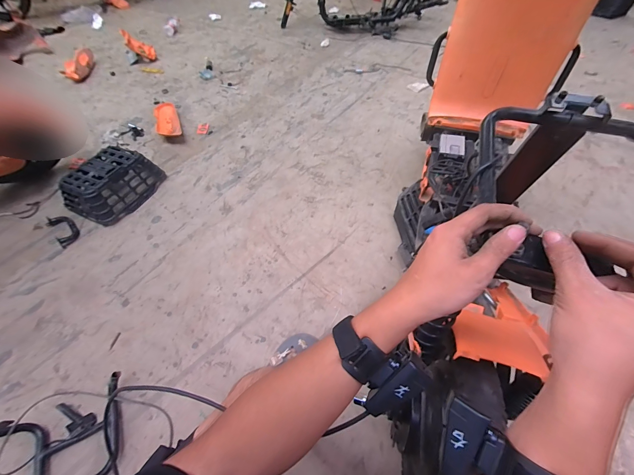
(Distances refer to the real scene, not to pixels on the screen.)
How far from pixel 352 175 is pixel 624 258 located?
3.413 ft

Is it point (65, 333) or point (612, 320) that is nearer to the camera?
point (612, 320)

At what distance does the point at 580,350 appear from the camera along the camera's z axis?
0.198 meters

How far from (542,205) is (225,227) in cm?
124.9

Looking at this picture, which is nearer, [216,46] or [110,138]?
[110,138]

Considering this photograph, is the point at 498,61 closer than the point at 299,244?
Yes

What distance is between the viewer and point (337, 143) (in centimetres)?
132.2

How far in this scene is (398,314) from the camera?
0.253m

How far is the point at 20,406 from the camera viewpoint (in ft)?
2.270

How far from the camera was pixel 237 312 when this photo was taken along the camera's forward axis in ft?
2.810

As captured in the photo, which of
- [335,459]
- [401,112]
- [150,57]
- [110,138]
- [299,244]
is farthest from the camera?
[150,57]

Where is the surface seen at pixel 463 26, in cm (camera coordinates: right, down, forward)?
(37.6, -54.2, 71.6)

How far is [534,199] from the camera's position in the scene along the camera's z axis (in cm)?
113.1

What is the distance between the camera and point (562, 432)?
194mm

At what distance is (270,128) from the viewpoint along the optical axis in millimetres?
1381

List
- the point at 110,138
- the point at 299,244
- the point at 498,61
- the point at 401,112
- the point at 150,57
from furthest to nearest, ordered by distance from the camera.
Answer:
the point at 150,57 > the point at 401,112 > the point at 110,138 > the point at 299,244 > the point at 498,61

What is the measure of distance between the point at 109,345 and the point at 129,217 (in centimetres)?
47.3

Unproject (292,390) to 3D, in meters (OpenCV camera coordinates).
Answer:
(-0.022, 0.142, 0.258)

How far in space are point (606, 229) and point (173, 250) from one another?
1.586 m

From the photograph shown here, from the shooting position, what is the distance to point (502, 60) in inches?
28.63

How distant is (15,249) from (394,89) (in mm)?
1814

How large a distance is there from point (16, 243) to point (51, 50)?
1368mm

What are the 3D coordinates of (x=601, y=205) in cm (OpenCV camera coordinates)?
(114.0, -12.7, 111.6)
